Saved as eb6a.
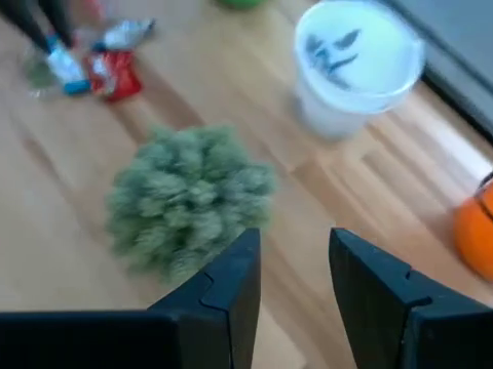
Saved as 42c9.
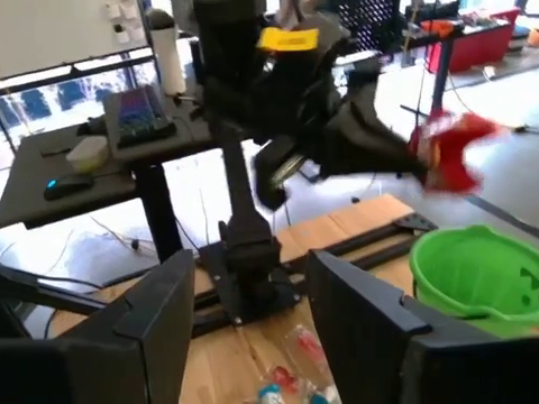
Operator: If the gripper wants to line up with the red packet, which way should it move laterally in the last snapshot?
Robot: right
